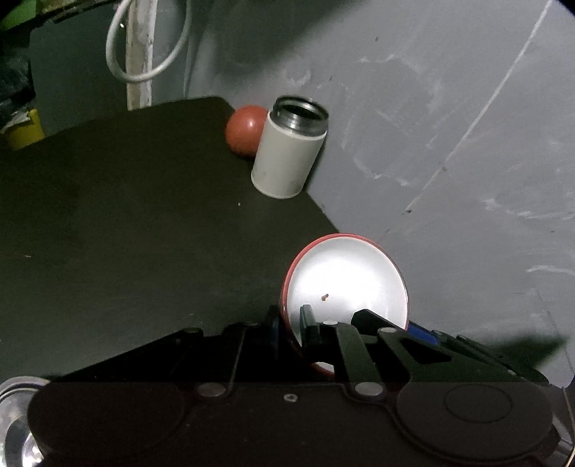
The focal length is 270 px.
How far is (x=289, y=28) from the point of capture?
0.249 metres

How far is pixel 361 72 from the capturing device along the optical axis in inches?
8.26

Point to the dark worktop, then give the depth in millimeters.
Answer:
[126,234], 221 millimeters

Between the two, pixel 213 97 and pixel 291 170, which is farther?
pixel 213 97

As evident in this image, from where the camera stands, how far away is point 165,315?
19.5 centimetres

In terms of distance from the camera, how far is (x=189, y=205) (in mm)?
264

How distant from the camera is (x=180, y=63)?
0.492 meters

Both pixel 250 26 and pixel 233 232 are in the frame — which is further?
pixel 250 26

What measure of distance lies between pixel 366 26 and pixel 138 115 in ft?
1.107

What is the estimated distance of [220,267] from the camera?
0.236 metres

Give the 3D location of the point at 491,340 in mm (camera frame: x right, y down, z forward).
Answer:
(186, 88, 188)

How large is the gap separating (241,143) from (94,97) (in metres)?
0.837

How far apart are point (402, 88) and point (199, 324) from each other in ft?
0.855

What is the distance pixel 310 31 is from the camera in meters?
0.229

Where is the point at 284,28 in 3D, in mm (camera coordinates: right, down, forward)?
(-9, -271, 254)

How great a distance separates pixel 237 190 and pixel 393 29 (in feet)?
0.773

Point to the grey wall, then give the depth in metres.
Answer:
[449, 126], 0.169 metres

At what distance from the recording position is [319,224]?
0.306 m

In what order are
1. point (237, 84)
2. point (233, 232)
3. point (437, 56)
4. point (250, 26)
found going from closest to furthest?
point (437, 56) → point (233, 232) → point (250, 26) → point (237, 84)
